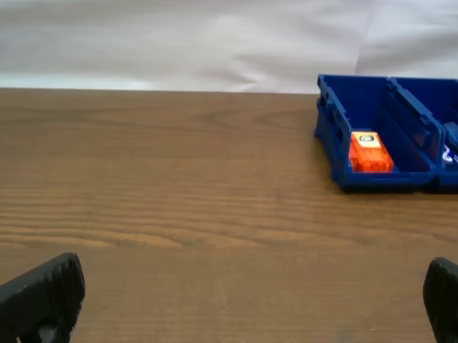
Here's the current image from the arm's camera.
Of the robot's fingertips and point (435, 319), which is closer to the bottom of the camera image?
Point (435, 319)

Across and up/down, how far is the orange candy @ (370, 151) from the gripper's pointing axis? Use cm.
Right: 12.2 cm, then down: 10.9 cm

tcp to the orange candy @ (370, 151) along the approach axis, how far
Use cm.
29.5 cm

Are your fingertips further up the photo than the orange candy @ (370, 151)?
No

